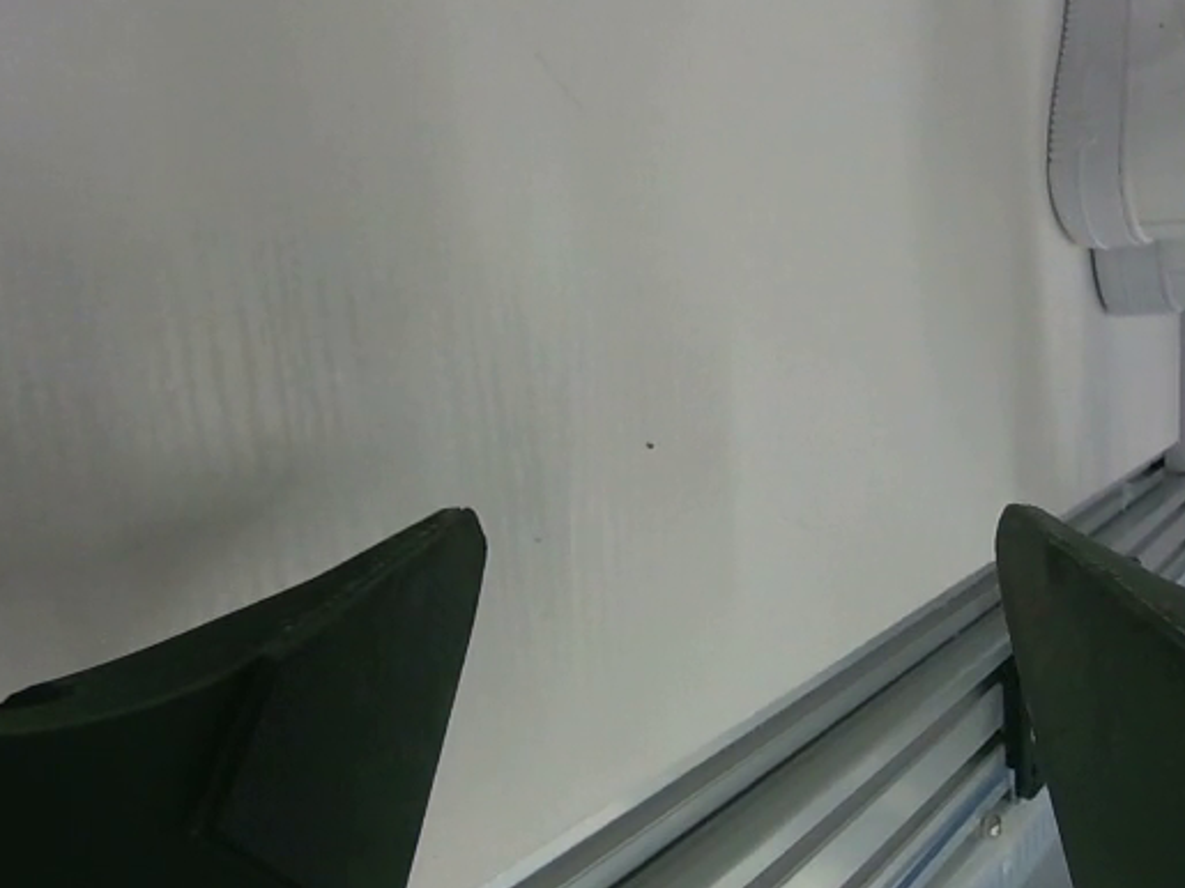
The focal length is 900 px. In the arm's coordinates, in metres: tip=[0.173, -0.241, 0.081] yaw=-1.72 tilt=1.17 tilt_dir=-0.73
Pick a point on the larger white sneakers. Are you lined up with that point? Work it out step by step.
Larger white sneakers: pixel (1179, 95)
Where the gripper would land if lowered vertically: (483, 507)
Gap right in the image: about 0.334 m
Gap up in the image: about 0.169 m
Image right, in the arm's axes = (cos(yaw), sin(yaw)) = (cos(-1.72), sin(-1.72)) = (-0.149, -0.989)
Image up, in the arm's axes = (-sin(yaw), cos(yaw)) = (0.989, -0.149)
Move = gap right * image right + gap up * image up = 0.334 * (-0.149, -0.989) + 0.169 * (0.989, -0.149) = (0.117, -0.356) m
Goal = tip + move = (0.173, -0.241) + (0.117, -0.356) = (0.290, -0.597) m
Distance to move = sqrt(0.117^2 + (-0.356)^2) = 0.375 m
Lined up (within 0.02 m)? 0.375 >= 0.02, so no
